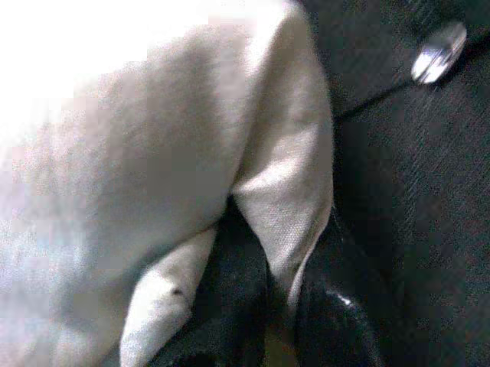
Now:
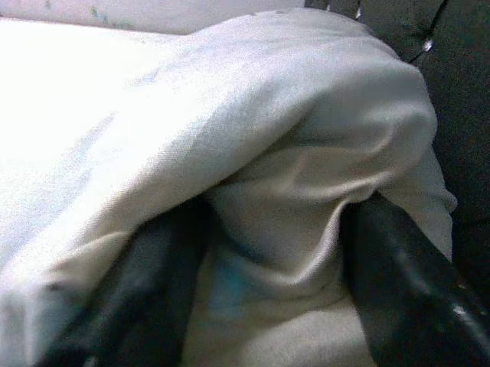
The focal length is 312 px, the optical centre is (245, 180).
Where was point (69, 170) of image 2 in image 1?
out of view
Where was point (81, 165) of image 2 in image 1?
out of view
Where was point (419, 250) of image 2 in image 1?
on the gripper
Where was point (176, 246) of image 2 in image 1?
on the gripper
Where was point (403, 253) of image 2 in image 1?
on the gripper
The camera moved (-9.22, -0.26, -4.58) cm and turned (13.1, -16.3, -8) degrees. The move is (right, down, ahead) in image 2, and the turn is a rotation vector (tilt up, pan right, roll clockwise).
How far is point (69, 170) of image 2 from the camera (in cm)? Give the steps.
In image 1: out of view, so can't triangulate
Depth ~ 9.5 cm
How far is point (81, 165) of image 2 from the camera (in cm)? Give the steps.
In image 1: out of view, so can't triangulate
Depth ~ 9.4 cm
